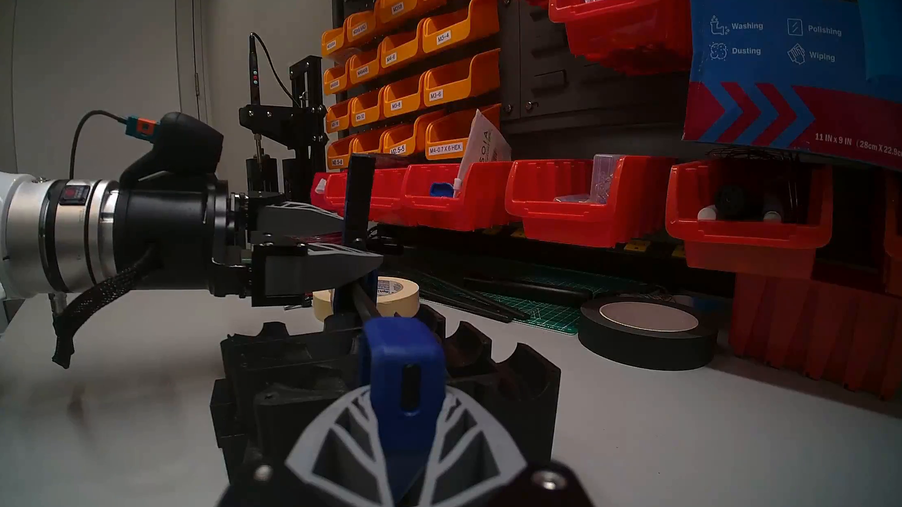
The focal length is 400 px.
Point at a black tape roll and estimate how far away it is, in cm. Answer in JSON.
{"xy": [644, 333], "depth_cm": 28.2}
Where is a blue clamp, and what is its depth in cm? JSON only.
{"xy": [405, 364], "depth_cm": 11.4}
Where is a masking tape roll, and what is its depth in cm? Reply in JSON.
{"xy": [397, 294], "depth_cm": 40.4}
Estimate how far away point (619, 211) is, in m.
0.291
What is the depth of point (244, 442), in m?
0.145
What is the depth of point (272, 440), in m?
0.128
